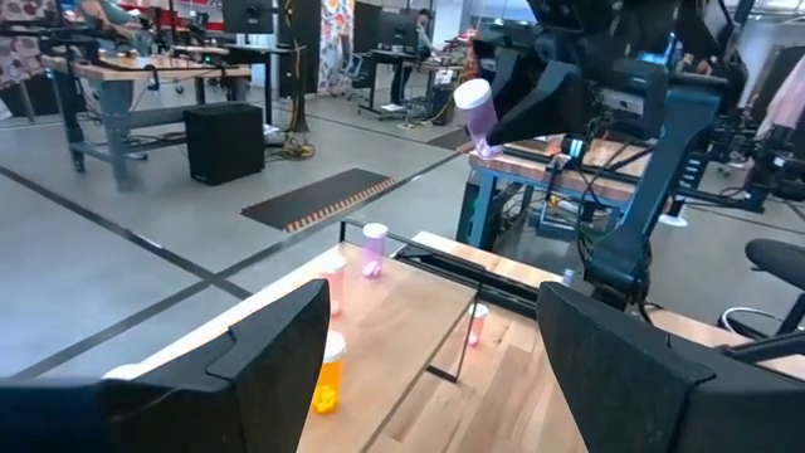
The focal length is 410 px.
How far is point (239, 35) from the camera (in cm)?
397.6
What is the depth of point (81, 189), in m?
2.90
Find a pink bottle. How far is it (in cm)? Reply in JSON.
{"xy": [375, 230], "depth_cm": 47.6}
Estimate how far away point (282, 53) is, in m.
4.24
